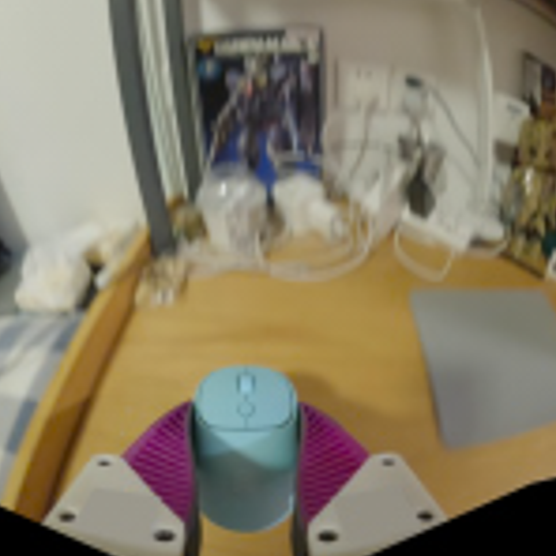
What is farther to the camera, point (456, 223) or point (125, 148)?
point (125, 148)

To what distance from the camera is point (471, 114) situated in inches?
18.41

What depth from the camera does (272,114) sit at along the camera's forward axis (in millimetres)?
447

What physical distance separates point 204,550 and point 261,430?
0.163 metres

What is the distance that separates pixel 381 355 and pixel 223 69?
0.427 m

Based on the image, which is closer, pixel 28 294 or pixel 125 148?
pixel 28 294

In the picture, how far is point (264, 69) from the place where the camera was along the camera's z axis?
0.401m

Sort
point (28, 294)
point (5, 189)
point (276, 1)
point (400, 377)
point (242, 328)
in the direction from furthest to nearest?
point (5, 189) → point (28, 294) → point (276, 1) → point (242, 328) → point (400, 377)

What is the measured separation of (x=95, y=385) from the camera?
29.2 centimetres

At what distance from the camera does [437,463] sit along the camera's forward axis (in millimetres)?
228

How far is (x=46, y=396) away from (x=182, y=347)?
15.3cm

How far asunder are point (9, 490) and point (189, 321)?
0.891ft

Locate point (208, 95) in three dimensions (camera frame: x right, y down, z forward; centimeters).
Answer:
(-9.6, -27.2, 42.8)

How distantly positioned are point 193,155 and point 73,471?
1.627ft

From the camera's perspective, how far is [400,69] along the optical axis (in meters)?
0.441

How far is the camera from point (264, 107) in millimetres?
440

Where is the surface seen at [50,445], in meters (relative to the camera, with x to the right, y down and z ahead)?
(-0.195, 0.150, 0.209)

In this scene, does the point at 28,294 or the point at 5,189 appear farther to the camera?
the point at 5,189

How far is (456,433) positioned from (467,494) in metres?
0.064

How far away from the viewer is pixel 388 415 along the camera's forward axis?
27.1cm

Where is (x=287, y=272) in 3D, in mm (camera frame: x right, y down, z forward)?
(13, -7, 425)

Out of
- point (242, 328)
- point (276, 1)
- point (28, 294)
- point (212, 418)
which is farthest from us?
point (28, 294)

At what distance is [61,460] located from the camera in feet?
0.719
